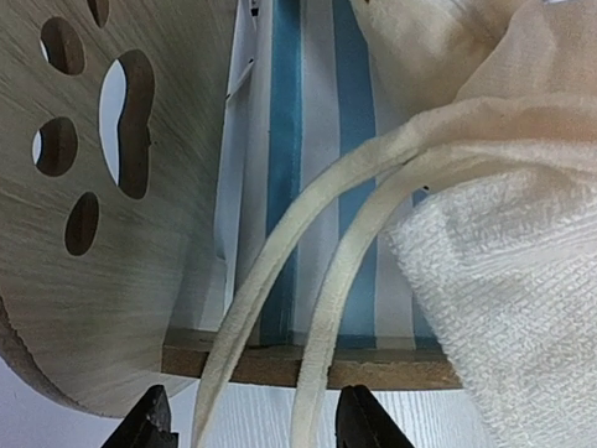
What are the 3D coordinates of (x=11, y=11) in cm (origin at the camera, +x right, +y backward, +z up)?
(-5.8, -6.3, 4.2)

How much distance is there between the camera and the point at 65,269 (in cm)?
9.6

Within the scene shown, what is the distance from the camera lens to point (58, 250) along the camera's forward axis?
0.304 feet

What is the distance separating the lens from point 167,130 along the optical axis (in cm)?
16.6

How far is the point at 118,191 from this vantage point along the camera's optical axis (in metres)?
0.124

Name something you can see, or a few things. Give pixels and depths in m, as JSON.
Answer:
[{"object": "plywood pet bed", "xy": [26, 173], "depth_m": 0.077}]

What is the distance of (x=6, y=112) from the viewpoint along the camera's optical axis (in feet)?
0.223

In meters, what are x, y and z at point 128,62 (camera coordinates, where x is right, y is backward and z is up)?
(-0.059, -0.132, 0.057)

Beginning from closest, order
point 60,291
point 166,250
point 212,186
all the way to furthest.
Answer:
point 60,291 → point 166,250 → point 212,186

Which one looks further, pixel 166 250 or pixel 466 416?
pixel 466 416

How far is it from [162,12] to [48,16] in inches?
3.07

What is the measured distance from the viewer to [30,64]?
73 mm

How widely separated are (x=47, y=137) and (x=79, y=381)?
0.068 m

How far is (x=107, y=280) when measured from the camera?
0.395ft

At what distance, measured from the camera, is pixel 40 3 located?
2.83 inches

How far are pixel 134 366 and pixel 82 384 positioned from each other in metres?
0.040

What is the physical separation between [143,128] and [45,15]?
7.0 centimetres

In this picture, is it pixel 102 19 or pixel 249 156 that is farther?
pixel 249 156
